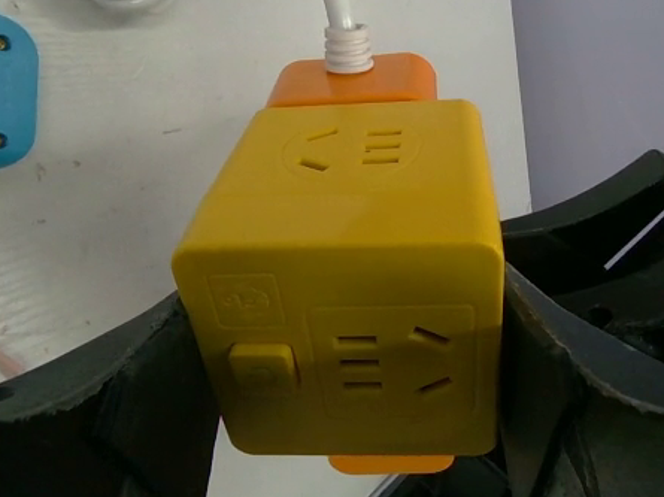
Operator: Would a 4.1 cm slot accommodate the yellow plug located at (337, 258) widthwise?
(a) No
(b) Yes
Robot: (a) No
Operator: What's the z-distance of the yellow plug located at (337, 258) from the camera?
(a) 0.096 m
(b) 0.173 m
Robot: (a) 0.096 m
